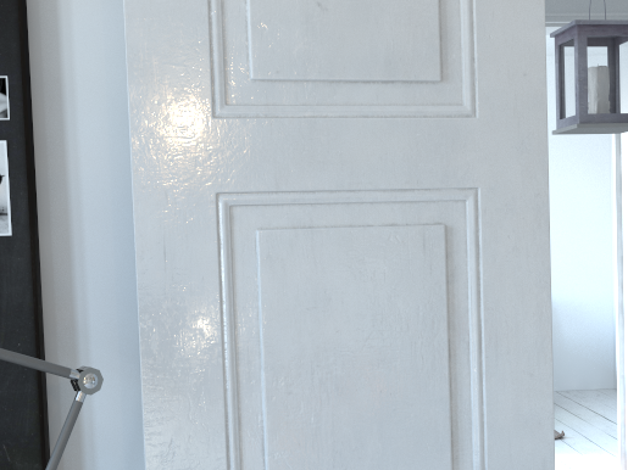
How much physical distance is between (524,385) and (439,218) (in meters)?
0.31

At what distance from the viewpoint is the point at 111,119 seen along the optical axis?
1791mm

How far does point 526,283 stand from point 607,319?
298 inches

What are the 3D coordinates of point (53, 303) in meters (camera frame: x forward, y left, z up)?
(1.79, 0.42, -0.11)

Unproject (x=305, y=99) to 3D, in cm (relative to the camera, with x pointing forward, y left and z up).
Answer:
(168, 1, 21)

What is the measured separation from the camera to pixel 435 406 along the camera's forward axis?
172cm

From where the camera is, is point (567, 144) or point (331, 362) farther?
point (567, 144)

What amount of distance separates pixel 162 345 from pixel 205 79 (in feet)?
1.31

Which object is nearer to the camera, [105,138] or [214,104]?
[214,104]

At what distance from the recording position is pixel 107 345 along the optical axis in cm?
179

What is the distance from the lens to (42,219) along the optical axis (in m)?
1.79

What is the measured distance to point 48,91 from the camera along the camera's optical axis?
5.86 feet

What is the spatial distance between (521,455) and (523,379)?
127mm

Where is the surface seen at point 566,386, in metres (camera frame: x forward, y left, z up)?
(8.95, -2.13, -1.28)

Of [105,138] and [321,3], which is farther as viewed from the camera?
[105,138]

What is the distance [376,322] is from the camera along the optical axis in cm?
169

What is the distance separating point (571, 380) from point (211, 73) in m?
7.81

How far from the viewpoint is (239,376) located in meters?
1.66

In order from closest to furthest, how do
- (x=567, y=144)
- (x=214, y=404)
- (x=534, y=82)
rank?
(x=214, y=404) < (x=534, y=82) < (x=567, y=144)

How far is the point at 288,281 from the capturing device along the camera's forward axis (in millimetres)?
1665

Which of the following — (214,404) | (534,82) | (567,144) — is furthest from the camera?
(567,144)

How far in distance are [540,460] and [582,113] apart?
1.68 meters

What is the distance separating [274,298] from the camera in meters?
1.66
